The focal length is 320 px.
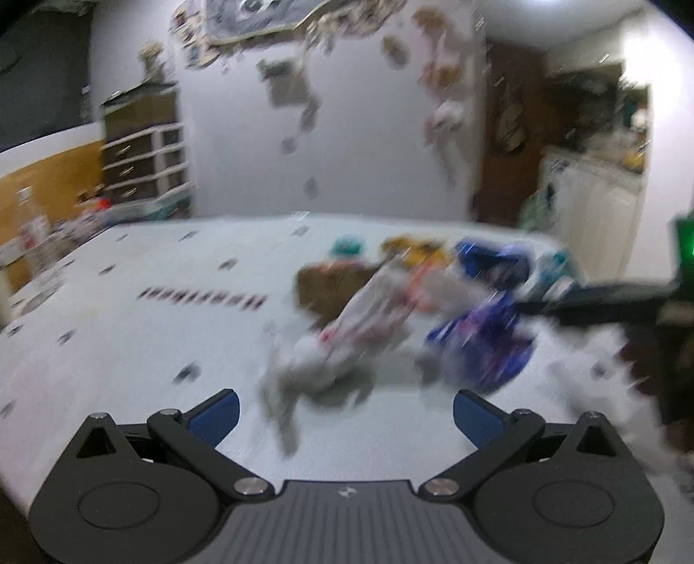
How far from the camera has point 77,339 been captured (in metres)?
0.306

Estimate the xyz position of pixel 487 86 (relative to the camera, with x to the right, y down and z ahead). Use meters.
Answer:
(1.333, -2.171, 2.262)

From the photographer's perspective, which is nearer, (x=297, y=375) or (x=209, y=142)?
(x=297, y=375)

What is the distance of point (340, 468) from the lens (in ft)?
0.658

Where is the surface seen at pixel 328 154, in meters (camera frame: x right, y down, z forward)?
(-0.062, -0.582, 1.063)

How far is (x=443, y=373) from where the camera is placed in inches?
10.73

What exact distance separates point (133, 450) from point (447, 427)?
21.4 cm

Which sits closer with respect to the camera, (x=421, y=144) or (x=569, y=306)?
(x=569, y=306)

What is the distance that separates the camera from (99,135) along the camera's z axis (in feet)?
3.147

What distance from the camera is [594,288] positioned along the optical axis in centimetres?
20.4

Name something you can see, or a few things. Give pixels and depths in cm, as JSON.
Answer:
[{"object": "white plastic bag", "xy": [343, 343], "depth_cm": 26.2}]

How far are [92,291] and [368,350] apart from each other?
1.518 ft

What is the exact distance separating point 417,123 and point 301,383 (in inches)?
40.37

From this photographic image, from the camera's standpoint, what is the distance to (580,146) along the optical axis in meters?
2.035

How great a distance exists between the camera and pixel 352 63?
0.855 m

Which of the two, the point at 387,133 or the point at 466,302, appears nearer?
the point at 466,302

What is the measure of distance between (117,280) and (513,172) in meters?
3.306

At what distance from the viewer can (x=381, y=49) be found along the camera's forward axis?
80.8cm
